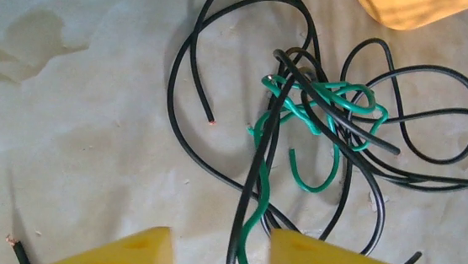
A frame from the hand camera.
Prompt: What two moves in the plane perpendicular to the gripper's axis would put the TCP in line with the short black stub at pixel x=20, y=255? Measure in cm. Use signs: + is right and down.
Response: -8.1, 3.4

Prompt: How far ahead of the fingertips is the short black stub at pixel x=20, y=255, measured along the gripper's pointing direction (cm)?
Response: 2.7

